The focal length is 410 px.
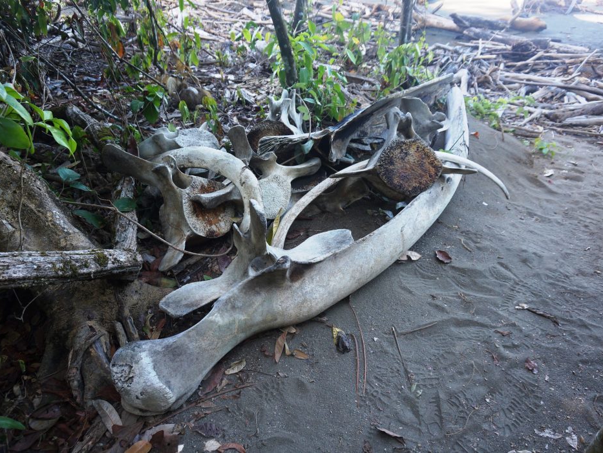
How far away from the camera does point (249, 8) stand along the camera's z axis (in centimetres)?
900

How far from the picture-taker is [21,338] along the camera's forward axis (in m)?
2.12

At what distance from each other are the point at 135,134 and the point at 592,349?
3253 millimetres

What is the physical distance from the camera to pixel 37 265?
5.32 feet

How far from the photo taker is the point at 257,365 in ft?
6.81

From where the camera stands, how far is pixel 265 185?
9.59ft

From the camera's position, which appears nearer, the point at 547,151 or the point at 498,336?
the point at 498,336

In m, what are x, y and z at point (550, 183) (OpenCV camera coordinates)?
(2.41, -0.42, 3.95)

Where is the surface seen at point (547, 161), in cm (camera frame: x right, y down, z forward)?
(265, -70, 441)

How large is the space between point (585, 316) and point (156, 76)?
14.4 feet

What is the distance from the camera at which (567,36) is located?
907 cm

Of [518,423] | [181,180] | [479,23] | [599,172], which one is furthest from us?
[479,23]

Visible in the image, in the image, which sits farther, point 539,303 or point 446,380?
point 539,303

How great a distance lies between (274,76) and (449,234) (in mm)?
2982

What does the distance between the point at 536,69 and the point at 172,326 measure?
26.0 ft

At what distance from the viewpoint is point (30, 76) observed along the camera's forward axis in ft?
9.99

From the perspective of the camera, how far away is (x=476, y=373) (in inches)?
81.7

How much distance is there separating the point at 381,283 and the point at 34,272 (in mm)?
1854

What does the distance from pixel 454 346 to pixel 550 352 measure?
52 cm

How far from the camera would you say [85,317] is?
6.66 feet

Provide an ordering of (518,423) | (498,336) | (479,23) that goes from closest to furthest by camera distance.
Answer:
(518,423), (498,336), (479,23)

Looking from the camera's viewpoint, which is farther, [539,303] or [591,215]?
[591,215]

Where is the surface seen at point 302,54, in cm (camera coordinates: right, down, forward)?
(1, -180, 427)
